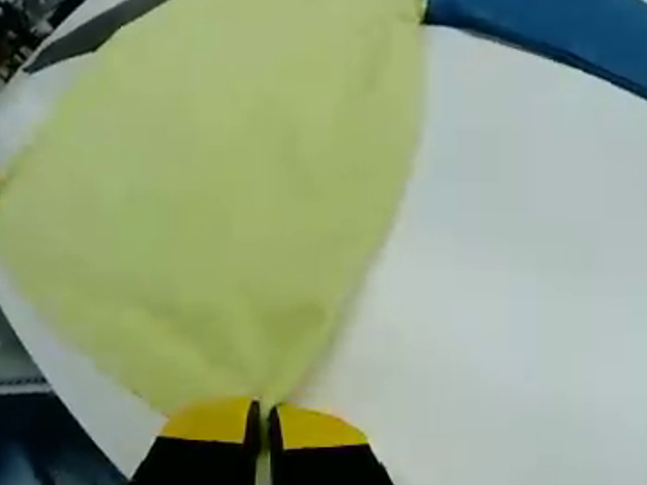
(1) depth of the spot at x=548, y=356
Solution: About 10.4 cm.
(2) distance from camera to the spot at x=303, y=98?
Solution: Its depth is about 17.9 cm.
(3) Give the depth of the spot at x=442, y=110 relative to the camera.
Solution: The spot at x=442, y=110 sits about 15.9 cm away.
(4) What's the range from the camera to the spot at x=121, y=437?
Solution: Roughly 12.9 cm.
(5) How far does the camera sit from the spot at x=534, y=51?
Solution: That's 15.9 cm.
